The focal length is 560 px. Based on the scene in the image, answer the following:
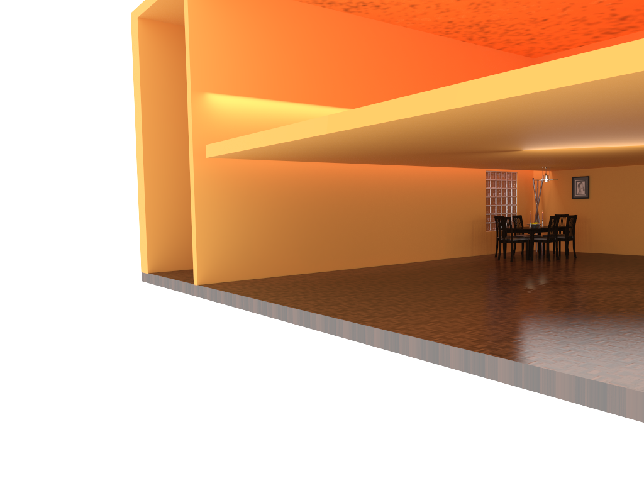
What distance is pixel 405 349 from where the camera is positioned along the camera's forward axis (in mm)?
4472

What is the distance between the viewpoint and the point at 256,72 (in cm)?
815

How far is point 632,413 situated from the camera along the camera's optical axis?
307 cm

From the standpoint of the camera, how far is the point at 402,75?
9.89 m

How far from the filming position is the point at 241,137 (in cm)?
648

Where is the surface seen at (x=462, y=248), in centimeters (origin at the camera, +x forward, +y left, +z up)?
(1101, -277, -14)

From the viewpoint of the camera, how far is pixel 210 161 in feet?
25.5

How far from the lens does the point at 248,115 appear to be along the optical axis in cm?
809

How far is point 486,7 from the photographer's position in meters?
8.98

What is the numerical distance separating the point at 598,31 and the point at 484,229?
4.20 m

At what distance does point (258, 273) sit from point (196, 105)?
8.39 ft

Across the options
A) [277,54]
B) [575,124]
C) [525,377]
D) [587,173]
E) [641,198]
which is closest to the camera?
[525,377]

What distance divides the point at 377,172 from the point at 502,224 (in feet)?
8.34

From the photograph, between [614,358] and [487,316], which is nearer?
[614,358]

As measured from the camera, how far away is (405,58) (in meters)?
9.91

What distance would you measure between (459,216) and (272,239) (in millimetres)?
4291

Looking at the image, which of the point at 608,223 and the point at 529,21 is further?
the point at 608,223

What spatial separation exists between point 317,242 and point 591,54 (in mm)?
6077

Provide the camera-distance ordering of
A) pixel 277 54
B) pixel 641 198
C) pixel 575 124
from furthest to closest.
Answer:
pixel 641 198 → pixel 277 54 → pixel 575 124

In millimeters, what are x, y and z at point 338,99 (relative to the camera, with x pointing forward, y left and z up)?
(9052, -260, 2302)

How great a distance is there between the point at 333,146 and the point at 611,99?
3.12 meters

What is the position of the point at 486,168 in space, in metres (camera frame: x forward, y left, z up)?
(10.53, -3.11, 1.38)

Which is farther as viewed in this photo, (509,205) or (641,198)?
(509,205)
